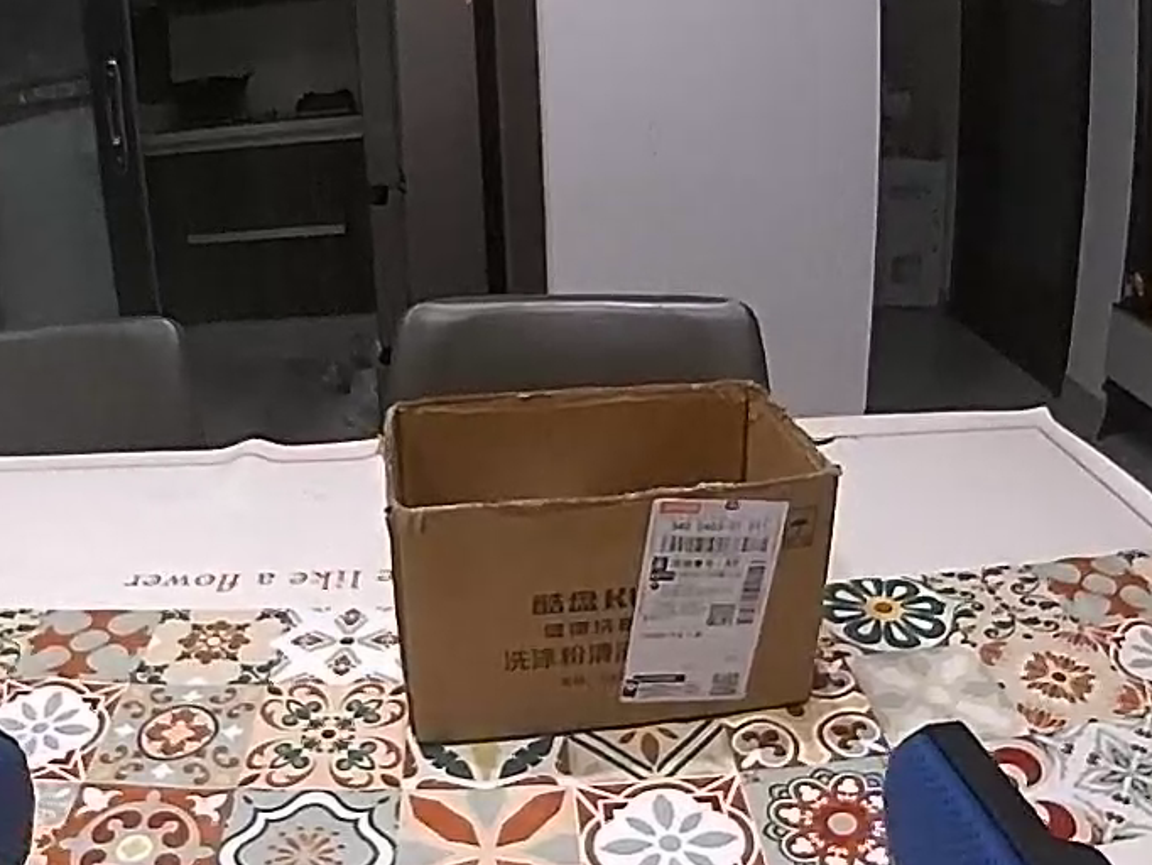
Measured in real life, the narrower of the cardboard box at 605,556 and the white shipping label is the white shipping label.
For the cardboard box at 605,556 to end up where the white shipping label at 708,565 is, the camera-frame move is 2.2 in right, 0.2 in down and 0.2 in forward.
